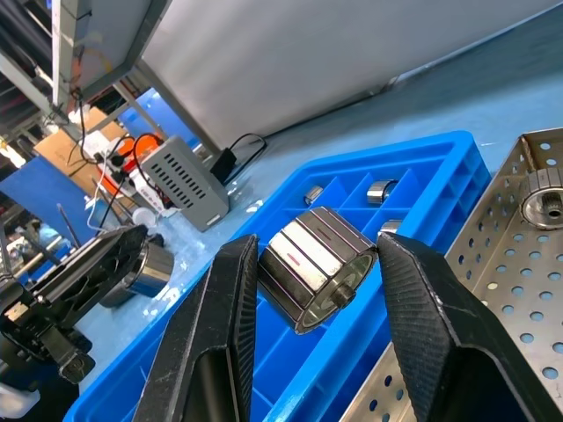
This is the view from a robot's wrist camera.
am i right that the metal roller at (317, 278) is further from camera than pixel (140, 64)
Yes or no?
no
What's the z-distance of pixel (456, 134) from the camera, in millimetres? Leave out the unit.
268
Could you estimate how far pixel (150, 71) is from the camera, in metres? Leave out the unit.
1.100
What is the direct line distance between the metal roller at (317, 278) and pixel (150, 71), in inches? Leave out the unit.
46.4
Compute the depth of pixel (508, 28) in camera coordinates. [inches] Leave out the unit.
20.0
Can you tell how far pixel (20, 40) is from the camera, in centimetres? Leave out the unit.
94.2
